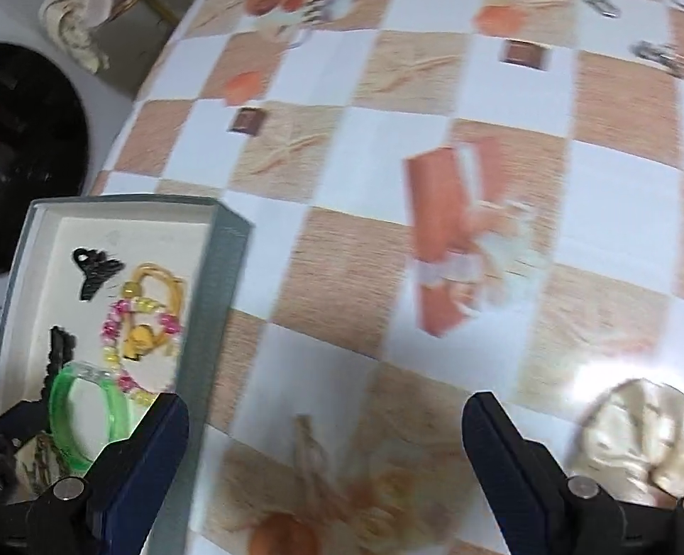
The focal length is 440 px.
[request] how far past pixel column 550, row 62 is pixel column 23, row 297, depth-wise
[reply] It's 88 millimeters deeper.
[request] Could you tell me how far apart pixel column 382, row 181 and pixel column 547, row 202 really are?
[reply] Straight line: 87 millimeters.
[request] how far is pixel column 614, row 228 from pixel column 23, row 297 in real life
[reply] Just about 417 millimeters.
